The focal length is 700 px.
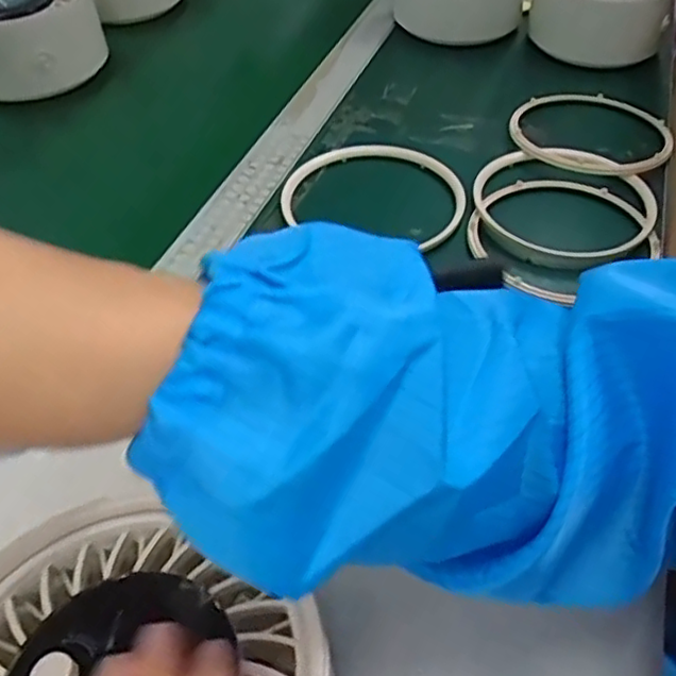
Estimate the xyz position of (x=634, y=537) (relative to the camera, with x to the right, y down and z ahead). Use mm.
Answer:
(117, 78, 269)

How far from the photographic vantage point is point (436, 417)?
184 millimetres

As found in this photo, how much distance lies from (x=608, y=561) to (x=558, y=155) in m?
0.370

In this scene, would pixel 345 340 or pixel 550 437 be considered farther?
pixel 550 437

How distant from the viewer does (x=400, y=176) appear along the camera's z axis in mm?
565

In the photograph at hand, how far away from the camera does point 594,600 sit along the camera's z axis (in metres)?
0.280

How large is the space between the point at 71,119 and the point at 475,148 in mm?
414

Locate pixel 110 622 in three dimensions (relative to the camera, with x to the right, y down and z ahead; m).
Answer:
(-0.080, 0.102, 0.268)

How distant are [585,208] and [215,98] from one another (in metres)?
0.562

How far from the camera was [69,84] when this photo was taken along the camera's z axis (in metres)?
0.668

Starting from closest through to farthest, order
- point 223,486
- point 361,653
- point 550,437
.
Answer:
point 223,486
point 550,437
point 361,653

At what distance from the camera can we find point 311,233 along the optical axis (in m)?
0.218

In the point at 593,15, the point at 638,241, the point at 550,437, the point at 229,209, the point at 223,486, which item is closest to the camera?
the point at 223,486

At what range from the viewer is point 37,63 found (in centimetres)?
63.3

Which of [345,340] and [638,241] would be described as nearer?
[345,340]

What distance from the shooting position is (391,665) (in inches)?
12.42

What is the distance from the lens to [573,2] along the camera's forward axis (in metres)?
0.639

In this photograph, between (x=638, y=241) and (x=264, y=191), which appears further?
(x=264, y=191)

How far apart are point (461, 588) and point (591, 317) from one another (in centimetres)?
11.2

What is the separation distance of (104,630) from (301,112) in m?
0.471

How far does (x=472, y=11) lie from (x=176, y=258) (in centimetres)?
40.8

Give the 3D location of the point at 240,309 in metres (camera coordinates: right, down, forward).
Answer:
(-0.024, -0.007, 0.183)

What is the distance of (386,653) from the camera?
31.6cm
